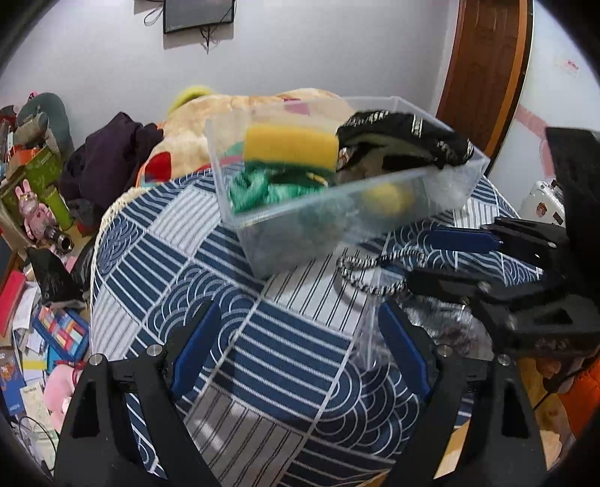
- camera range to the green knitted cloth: 124 millimetres
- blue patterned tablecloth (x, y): (263, 337)
